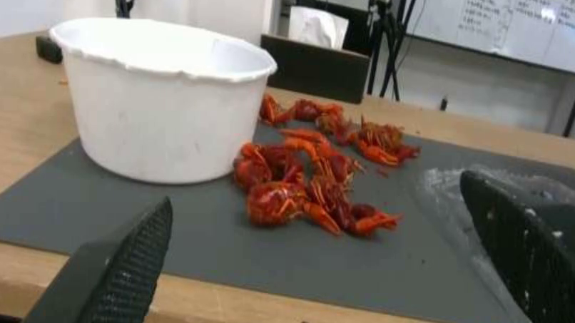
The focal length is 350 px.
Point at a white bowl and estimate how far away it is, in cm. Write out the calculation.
Location: (168, 95)
Edge pixels: (69, 87), (256, 118)
Span in pixels = sqrt((256 - 69)**2 + (118 - 87)**2) = 190 px
Physical span ~ 17.5 cm
Depth = focal length * physical span / span in pixels = 350 * 17.5 / 190 = 32.2 cm
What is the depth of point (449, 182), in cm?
44.6
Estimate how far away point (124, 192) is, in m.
0.313
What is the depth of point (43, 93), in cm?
47.4
